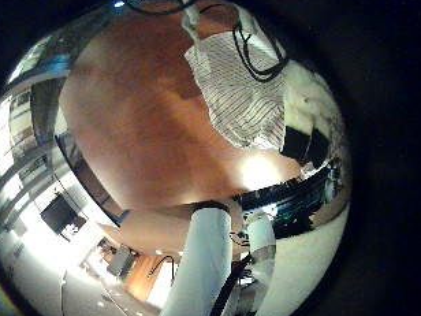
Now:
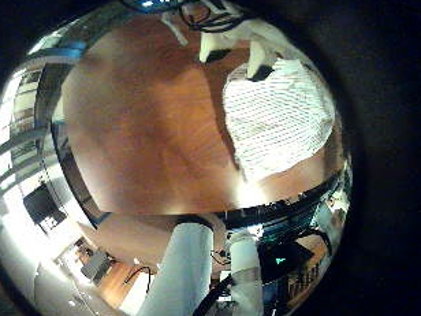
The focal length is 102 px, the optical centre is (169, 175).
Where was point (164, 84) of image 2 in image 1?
[164, 80]
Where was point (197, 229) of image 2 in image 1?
[214, 213]
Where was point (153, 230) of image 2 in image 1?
[172, 219]
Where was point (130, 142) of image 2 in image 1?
[141, 141]
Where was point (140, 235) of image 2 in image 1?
[160, 226]
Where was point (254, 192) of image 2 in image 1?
[265, 172]
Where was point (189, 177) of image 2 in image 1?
[202, 164]
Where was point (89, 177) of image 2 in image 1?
[105, 177]
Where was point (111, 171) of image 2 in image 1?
[127, 170]
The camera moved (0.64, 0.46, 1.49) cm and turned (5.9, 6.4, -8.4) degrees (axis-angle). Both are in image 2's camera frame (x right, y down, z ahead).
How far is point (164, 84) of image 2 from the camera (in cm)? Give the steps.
Same point in image 1: (164, 80)
Lens distortion: too large to triangulate
Depth: about 14.0 cm
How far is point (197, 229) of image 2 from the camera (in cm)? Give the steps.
Same point in image 1: (214, 213)
Lens distortion: too large to triangulate
Depth: about 98.7 cm
